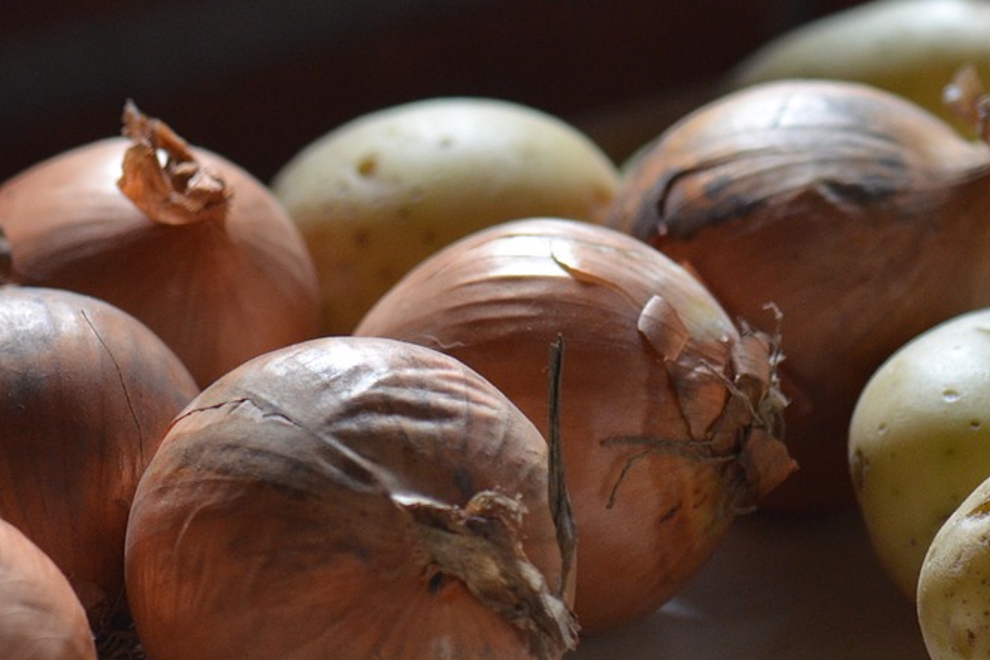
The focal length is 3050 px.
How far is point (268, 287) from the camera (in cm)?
54.4
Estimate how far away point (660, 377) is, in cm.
49.8
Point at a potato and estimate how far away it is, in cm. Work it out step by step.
Location: (433, 188)
Opposite edges: (299, 226), (593, 142)
Size in pixels = √((593 − 299)² + (226 − 142)²) = 306 px
Real size ≈ 5.9 cm
Distance from the camera = focal length × real size ÷ size in pixels = 3050 × 5.9 ÷ 306 = 58.8 cm
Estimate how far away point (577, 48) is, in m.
0.809
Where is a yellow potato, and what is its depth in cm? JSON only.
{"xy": [987, 414], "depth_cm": 51.1}
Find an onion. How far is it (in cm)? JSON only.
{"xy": [844, 232], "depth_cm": 54.1}
